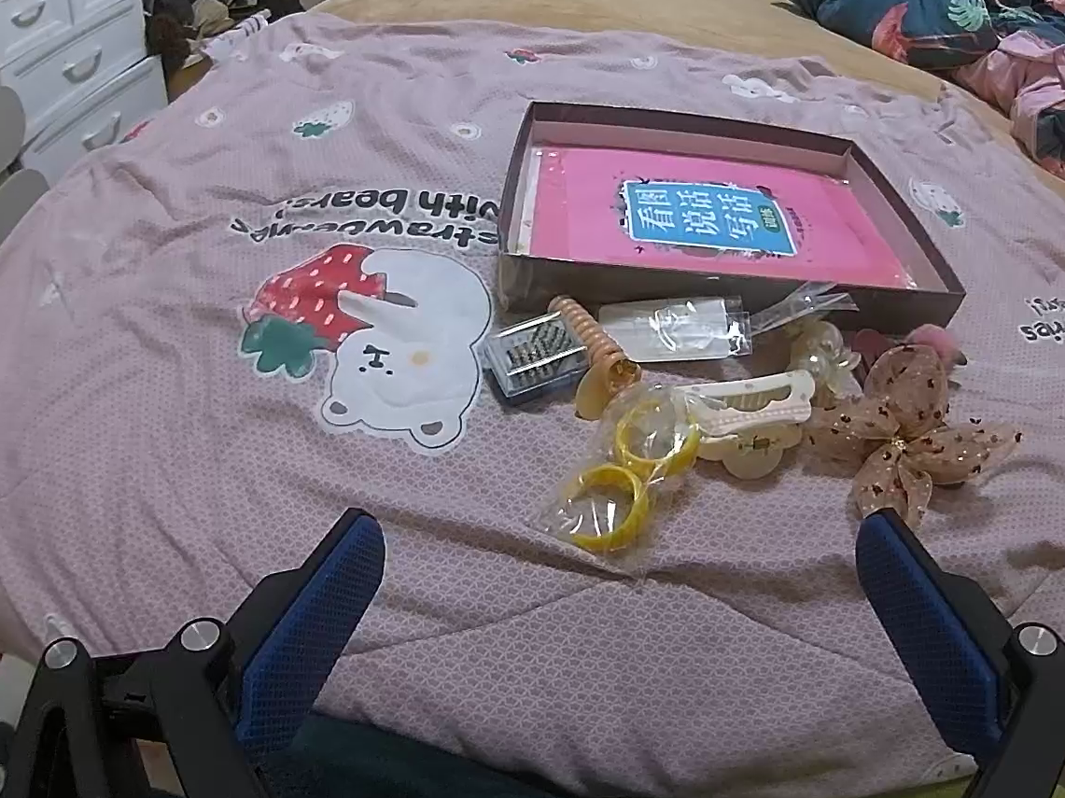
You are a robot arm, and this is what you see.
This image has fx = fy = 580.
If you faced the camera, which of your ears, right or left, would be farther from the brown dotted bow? right
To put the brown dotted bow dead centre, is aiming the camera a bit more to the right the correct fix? yes
